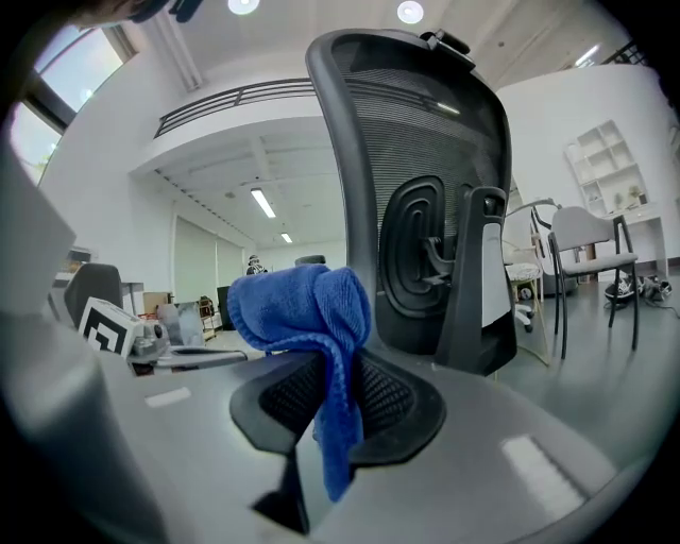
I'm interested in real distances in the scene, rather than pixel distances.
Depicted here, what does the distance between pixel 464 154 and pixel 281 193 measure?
364.5cm

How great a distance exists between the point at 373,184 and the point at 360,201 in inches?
1.19

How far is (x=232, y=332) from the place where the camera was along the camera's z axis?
316.6cm

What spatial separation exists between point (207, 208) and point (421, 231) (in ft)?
15.145

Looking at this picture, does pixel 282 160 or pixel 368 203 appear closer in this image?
pixel 368 203

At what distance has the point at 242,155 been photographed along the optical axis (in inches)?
75.78

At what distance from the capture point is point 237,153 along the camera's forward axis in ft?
6.082

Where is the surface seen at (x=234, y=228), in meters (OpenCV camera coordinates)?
(-3.518, -1.296, 4.519)

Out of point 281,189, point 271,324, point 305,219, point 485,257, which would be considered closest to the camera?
point 271,324

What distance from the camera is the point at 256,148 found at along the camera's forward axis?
1.742 meters

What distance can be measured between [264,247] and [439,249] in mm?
6252

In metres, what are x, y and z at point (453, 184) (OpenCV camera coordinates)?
(0.216, -0.167, 0.259)

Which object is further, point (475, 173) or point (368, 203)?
point (475, 173)

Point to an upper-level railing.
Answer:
[234,100]

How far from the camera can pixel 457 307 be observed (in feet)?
0.667

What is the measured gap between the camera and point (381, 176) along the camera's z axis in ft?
0.742

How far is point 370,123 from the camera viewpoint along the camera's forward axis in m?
0.193

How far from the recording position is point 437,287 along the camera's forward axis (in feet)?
0.931
